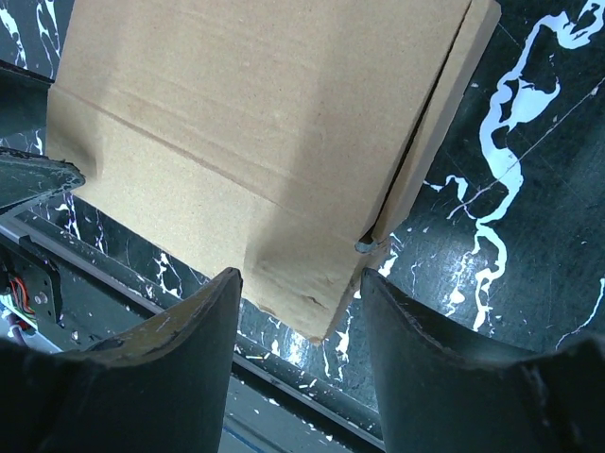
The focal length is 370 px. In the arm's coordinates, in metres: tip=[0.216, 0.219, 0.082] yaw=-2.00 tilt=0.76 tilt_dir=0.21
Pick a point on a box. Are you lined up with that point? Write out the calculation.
Box: pixel (256, 113)
Going straight down, the gripper lands at: (301, 278)
Gap right in the image ≈ -0.019 m
Gap up in the image ≈ 0.064 m
Image right, in the arm's axes = (cos(yaw), sin(yaw)) = (cos(-2.00), sin(-2.00)) = (-0.416, -0.909)
Image up, in the arm's axes = (-sin(yaw), cos(yaw)) = (0.909, -0.416)
Move = gap right * image right + gap up * image up = -0.019 * (-0.416, -0.909) + 0.064 * (0.909, -0.416) = (0.066, -0.009) m
Goal = tip + move = (0.216, 0.219) + (0.066, -0.009) = (0.282, 0.210) m
Distance to move = sqrt(0.066^2 + (-0.009)^2) = 0.067 m
Lined up (within 0.02 m)? 0.067 >= 0.02, so no
